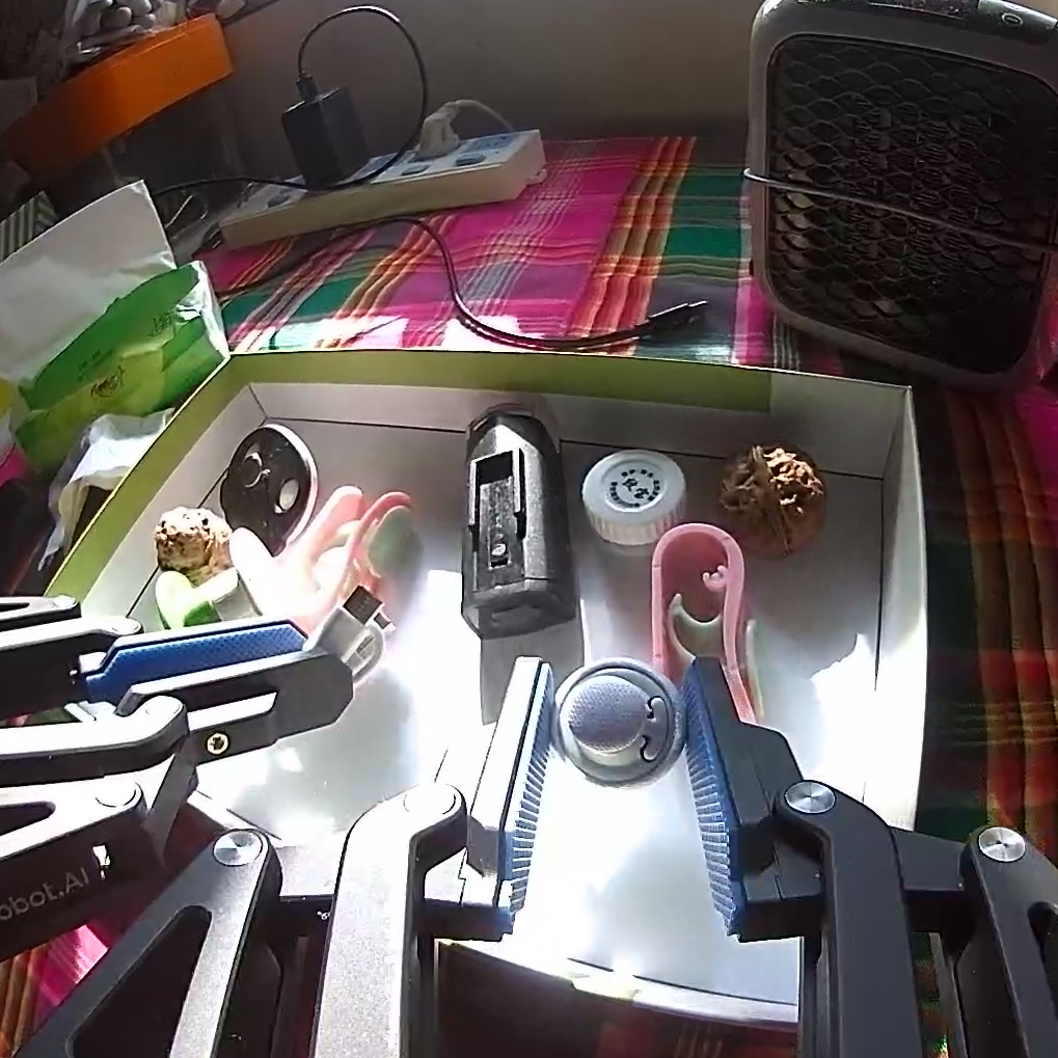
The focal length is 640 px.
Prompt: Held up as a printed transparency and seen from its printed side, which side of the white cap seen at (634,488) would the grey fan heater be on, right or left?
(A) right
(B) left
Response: A

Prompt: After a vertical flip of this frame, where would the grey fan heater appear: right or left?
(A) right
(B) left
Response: A

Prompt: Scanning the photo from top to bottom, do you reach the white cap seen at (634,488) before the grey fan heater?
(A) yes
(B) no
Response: B

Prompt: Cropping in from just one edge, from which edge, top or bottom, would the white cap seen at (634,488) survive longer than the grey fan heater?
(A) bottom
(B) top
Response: B

